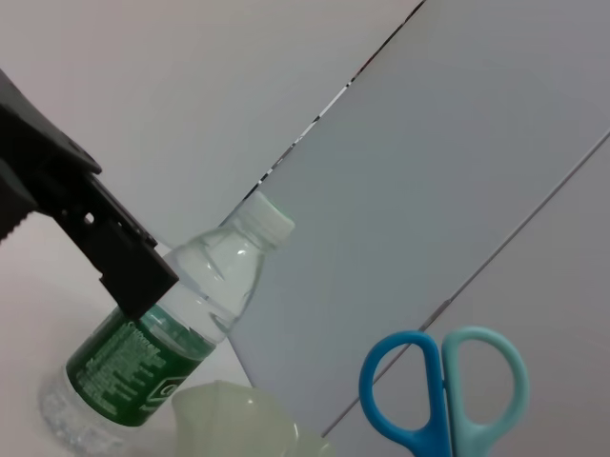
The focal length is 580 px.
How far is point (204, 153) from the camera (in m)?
0.786
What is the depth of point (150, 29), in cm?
69.3
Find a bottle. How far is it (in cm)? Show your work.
Location: (132, 364)
Edge pixels: (61, 439), (276, 208)
Apparent size = sqrt((276 - 61)**2 + (439 - 208)**2) = 316 px
Physical size ~ 17.5 cm
Distance from the camera = focal length * physical size / apparent size = 580 * 17.5 / 316 = 32.1 cm
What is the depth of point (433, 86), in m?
0.694
